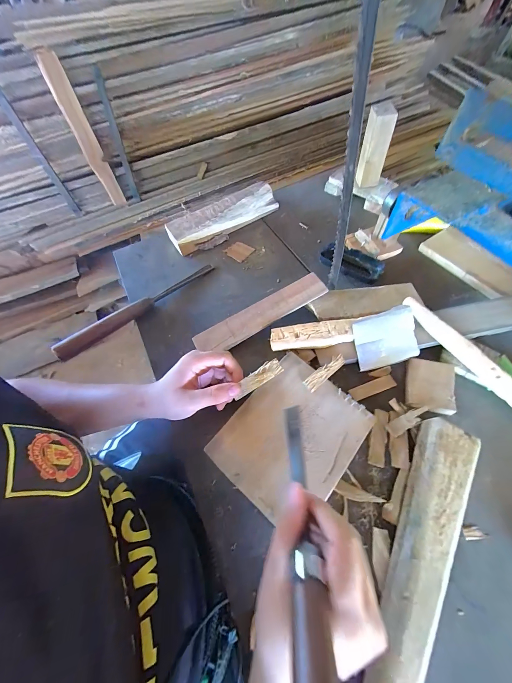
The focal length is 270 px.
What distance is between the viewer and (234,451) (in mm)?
343

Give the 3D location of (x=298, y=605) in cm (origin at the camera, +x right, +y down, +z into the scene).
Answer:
(2.8, 17.1, 18.8)

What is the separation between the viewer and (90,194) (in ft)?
3.735

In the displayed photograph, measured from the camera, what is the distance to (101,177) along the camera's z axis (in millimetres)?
1142

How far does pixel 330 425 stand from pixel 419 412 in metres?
0.115

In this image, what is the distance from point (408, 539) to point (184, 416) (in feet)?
0.892

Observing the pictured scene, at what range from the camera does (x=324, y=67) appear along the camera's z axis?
1.017m

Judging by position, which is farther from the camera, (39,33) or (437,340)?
(39,33)

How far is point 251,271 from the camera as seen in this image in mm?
517

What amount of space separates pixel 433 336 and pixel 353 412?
168mm

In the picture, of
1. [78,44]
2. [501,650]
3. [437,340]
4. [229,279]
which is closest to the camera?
[501,650]

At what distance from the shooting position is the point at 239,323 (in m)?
0.435

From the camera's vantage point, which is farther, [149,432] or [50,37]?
[50,37]

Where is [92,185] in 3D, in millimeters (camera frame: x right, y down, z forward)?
(-716, -689, 1137)

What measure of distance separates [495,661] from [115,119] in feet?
5.369

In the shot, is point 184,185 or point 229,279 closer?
point 229,279

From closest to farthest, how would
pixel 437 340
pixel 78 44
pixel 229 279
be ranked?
pixel 437 340 → pixel 229 279 → pixel 78 44

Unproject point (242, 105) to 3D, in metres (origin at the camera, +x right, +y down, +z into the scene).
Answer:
(-0.060, -1.045, 1.116)

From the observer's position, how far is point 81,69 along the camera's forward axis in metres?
0.954

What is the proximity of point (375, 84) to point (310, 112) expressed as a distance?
33.3 centimetres

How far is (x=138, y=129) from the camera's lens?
107.9 cm

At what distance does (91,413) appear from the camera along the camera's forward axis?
354mm

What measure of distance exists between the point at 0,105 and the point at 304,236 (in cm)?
128.5
